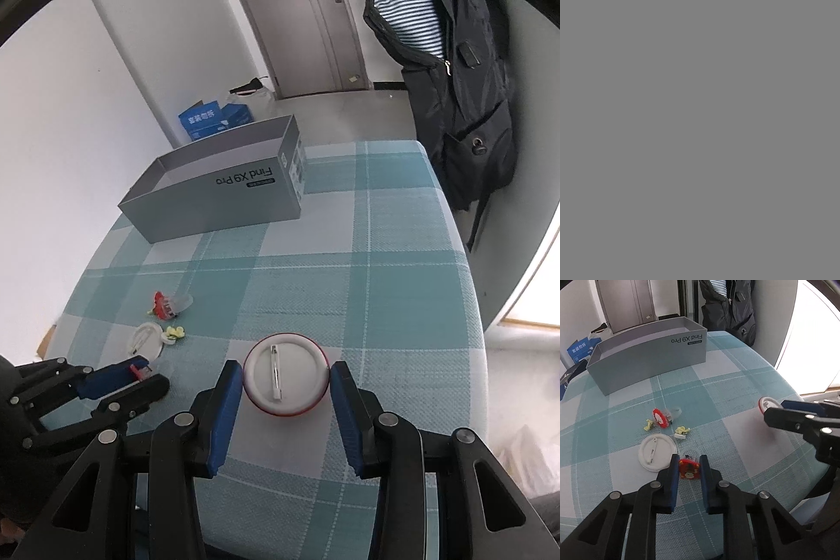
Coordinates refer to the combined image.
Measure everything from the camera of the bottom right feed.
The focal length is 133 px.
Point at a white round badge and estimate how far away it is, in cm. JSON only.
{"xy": [656, 452], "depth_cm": 13.3}
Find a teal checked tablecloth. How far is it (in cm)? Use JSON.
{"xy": [732, 401], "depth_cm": 16.4}
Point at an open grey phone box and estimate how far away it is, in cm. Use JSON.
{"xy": [650, 366], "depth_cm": 17.6}
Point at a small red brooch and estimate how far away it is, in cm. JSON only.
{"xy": [689, 471], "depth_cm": 10.9}
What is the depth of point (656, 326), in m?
0.195
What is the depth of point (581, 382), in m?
0.214
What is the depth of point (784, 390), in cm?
16.9
